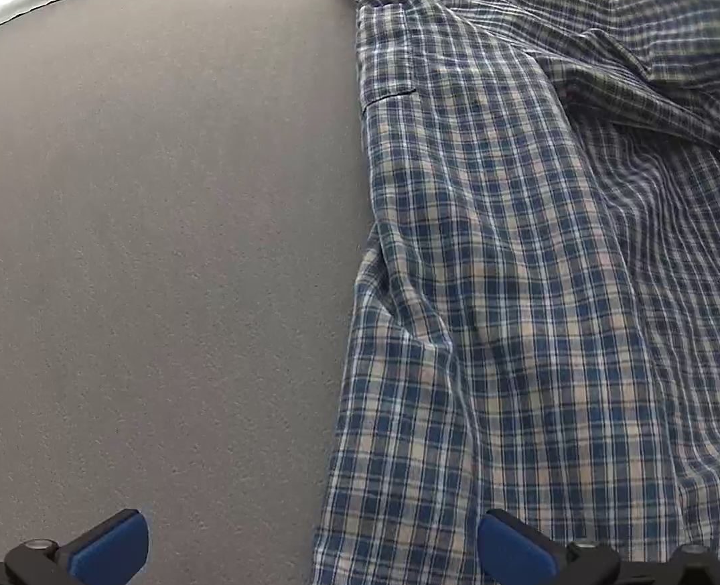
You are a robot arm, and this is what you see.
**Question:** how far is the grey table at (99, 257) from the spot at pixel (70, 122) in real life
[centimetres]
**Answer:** Roughly 13.8 cm

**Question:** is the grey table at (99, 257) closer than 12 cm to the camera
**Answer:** No

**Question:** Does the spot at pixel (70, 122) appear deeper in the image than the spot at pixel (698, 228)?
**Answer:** Yes

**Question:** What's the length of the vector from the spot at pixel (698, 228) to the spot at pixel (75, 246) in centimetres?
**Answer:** Roughly 31.2 cm

